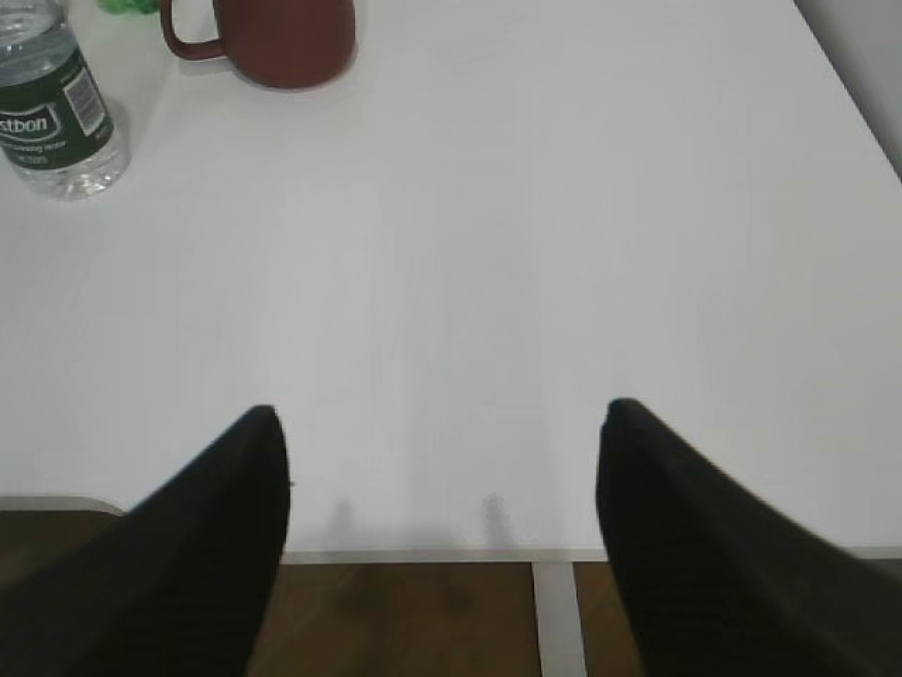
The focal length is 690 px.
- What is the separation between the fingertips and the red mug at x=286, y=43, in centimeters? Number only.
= 34.8
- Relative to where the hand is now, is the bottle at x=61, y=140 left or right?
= left
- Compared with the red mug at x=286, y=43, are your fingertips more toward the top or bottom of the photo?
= bottom
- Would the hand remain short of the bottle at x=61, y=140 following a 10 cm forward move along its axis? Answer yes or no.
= yes
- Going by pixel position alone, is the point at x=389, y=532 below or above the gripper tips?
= below
